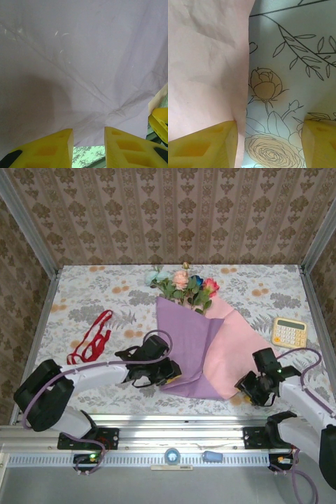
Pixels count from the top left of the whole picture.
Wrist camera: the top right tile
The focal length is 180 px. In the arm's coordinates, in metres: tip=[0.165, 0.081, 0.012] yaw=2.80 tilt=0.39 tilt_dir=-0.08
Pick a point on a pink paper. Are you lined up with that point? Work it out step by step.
Pink paper: pixel (178, 32)
Going straight down, the gripper lands at: (272, 122)
Offset right in the picture ≈ -0.046 m
Offset up in the picture ≈ 0.047 m
Picture right, in the arm's axes = (cos(yaw), sin(yaw)) = (cos(2.80), sin(2.80)) = (-0.942, 0.335)
Picture up, in the arm's axes = (-sin(yaw), cos(yaw)) = (-0.335, -0.942)
Move = offset right × picture right + offset up × picture up = -0.046 × (-0.942, 0.335) + 0.047 × (-0.335, -0.942) = (0.028, -0.060) m
Target = tip + move = (0.165, 0.081) + (0.028, -0.060) = (0.193, 0.021) m
Distance to move = √(0.028² + (-0.060)²) = 0.066 m
Lined up (within 0.02 m)? 0.066 ≥ 0.02, so no
